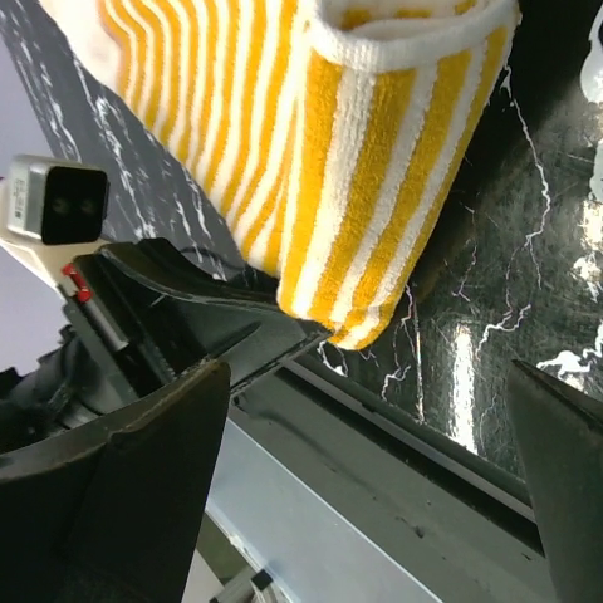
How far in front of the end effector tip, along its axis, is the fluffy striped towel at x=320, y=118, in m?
0.043 meters

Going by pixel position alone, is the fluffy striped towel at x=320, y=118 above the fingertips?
yes

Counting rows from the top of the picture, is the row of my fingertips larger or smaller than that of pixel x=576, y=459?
smaller

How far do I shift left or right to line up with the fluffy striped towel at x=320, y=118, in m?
left 0.012 meters

